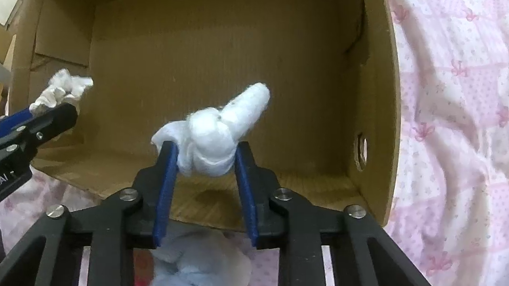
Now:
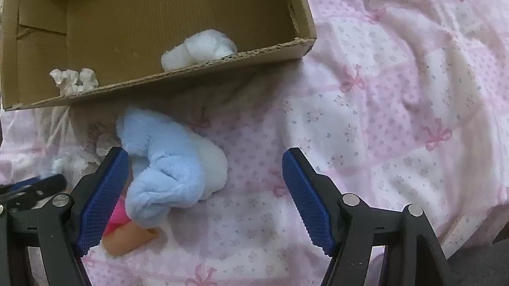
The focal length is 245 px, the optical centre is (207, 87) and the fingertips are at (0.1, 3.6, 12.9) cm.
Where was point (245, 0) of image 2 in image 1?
[301, 93]
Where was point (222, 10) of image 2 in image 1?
[274, 96]
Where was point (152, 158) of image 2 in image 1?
[182, 270]
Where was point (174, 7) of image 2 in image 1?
[219, 78]
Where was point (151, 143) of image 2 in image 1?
[183, 258]
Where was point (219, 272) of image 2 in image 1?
out of view
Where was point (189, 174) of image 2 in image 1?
out of view
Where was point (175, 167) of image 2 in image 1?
[204, 284]
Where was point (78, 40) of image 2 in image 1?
[99, 77]
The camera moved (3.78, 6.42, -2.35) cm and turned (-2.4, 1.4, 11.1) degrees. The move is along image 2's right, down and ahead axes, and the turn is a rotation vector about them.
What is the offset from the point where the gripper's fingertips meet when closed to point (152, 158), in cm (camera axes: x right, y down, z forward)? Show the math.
Same point in image 1: (182, 270)
Lens distortion: too large to triangulate
Depth by eye ~ 14.9 cm
Right of the camera ~ -3.5 cm
Down from the camera ~ 4.5 cm
Offset = (right, down, depth) - fingertips = (-3.5, 4.5, 14.9) - (0.1, 3.6, 12.9) = (-3.6, 0.9, 2.0) cm
If I closed now, would that point be between the fingertips? no
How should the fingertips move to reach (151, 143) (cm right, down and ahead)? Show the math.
Same point in image 1: (183, 258)
Lens distortion: too large to triangulate
Depth by eye ~ 15.2 cm
Right of the camera ~ -3.6 cm
Down from the camera ~ 3.6 cm
Offset = (right, down, depth) - fingertips = (-3.6, 3.6, 15.2) - (0.1, 3.6, 12.9) = (-3.7, 0.0, 2.3) cm
If I closed now, would that point be between the fingertips? no
